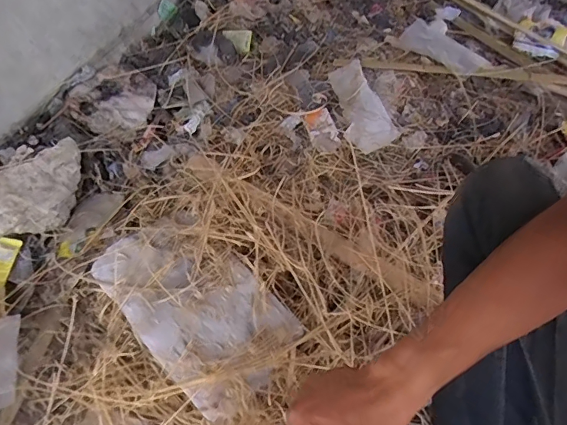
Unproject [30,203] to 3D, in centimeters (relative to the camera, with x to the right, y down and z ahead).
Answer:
(-48.9, -1.8, 90.1)

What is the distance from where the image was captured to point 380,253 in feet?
2.461

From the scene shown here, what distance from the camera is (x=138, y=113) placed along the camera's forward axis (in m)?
1.082

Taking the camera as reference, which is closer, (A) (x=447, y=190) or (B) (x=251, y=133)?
(A) (x=447, y=190)

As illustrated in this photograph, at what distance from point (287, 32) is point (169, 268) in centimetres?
83.6

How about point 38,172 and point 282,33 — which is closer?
point 38,172

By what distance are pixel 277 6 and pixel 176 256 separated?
0.925 metres

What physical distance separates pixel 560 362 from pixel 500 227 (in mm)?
150

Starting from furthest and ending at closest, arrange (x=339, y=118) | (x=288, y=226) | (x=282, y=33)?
(x=282, y=33)
(x=339, y=118)
(x=288, y=226)

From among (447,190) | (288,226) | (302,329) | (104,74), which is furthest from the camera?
(104,74)

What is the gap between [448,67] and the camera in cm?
104.2

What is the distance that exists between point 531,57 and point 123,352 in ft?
3.615

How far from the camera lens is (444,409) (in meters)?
0.573

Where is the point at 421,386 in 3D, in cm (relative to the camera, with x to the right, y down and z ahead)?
(12.1, 15.2, 38.1)

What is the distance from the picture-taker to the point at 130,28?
1235mm

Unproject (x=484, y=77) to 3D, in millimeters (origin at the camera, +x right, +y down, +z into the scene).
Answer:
(485, -324, 1037)

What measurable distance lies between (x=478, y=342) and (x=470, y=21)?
1.056 meters

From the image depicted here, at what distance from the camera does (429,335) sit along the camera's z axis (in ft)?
1.276

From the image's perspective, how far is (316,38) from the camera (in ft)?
4.041

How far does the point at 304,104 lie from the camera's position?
1.068 m

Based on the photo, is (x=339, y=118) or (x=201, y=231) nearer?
(x=201, y=231)

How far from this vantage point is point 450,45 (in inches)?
43.19

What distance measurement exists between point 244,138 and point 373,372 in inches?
28.41
